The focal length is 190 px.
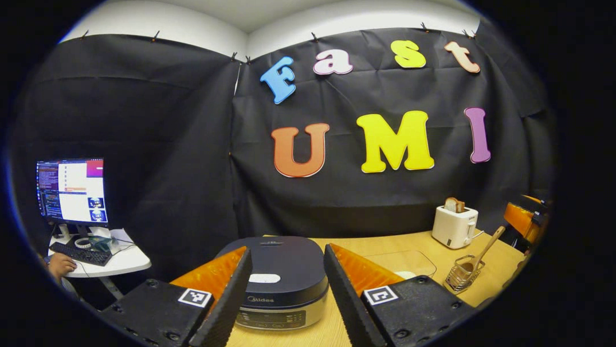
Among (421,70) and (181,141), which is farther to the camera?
(181,141)

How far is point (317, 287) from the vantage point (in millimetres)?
202

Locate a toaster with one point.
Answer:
[455, 225]

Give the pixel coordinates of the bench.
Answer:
(395, 248)

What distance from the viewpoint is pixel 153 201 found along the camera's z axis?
62.8 centimetres

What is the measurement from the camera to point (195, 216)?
0.795 m

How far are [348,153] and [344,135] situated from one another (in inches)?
3.75

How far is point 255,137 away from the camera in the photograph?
94.5 cm

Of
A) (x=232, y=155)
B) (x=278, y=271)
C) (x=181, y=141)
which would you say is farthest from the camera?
(x=232, y=155)

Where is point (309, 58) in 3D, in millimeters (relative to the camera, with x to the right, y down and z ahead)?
(25, -740, 848)

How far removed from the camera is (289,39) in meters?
1.070

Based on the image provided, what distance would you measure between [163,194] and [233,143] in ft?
1.679

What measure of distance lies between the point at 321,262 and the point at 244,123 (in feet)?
3.093

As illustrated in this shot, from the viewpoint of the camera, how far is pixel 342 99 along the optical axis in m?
0.776

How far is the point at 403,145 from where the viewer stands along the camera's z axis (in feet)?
2.221

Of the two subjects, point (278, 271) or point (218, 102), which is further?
point (218, 102)

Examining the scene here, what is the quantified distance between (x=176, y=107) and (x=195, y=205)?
1.950 feet

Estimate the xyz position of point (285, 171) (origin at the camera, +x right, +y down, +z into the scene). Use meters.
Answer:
(-0.111, -0.012, 0.876)

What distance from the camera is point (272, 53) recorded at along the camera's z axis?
37.70 inches
